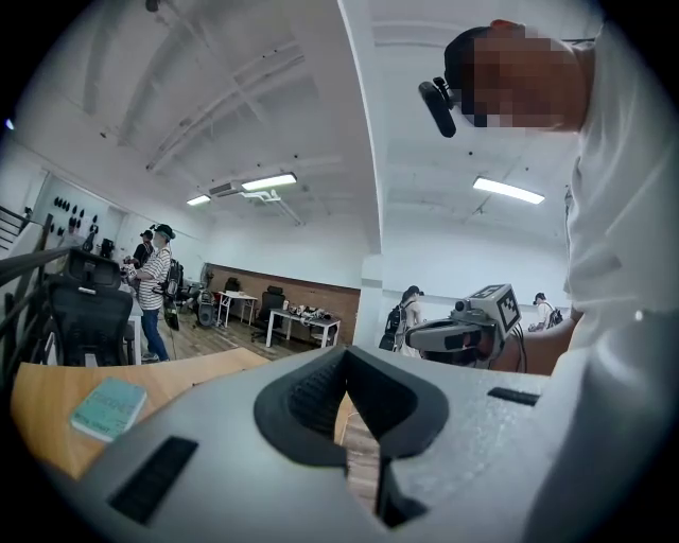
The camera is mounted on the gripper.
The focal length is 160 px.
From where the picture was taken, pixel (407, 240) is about 3127 millimetres away.
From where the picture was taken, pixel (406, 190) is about 2750 millimetres away.
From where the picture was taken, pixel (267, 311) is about 3120 millimetres away.
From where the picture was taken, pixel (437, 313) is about 2774 millimetres away.
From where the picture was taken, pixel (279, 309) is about 3065 millimetres away.
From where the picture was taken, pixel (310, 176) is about 2804 millimetres away.
